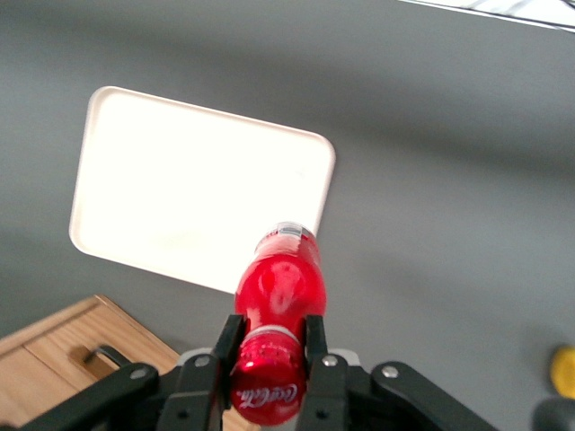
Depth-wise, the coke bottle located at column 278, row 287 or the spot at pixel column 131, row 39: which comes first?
the coke bottle located at column 278, row 287
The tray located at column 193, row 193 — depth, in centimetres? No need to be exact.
52 centimetres
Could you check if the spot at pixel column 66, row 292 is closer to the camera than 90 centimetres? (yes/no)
yes
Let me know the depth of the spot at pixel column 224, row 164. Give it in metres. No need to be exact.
0.52 metres
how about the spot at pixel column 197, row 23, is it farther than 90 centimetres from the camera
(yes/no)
no
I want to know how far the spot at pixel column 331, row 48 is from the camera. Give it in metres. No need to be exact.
0.49 metres
